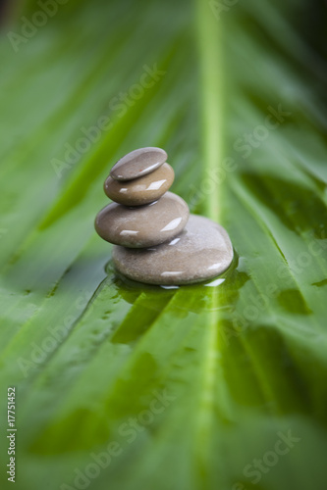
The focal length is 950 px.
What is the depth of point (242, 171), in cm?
54.2
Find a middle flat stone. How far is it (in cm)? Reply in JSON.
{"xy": [142, 221], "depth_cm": 44.3}
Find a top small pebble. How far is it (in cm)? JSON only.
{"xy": [138, 164], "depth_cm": 43.9}
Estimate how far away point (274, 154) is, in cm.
56.6
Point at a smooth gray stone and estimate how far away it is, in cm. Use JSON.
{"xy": [180, 256], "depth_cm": 44.5}
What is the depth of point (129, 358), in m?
0.40
